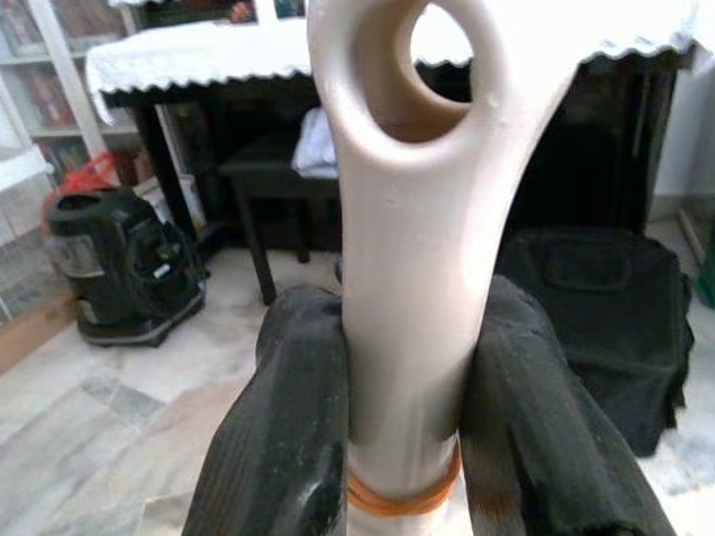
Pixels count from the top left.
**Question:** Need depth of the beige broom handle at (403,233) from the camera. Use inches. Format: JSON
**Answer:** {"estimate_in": 2.7}

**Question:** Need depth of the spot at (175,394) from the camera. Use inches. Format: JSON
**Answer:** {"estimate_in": 47.1}

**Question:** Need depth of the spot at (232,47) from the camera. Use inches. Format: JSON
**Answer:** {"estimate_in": 46.7}

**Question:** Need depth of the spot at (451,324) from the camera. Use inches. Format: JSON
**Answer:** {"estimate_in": 2.8}

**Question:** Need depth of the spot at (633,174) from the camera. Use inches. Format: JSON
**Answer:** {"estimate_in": 46.9}

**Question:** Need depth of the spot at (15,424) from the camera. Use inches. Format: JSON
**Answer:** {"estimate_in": 46.1}

